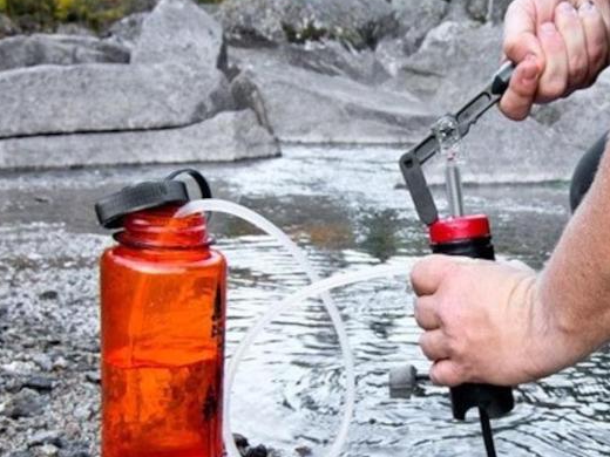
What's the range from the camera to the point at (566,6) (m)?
1.114

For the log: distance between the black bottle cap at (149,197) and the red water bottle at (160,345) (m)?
0.104

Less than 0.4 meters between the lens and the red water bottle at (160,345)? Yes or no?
no

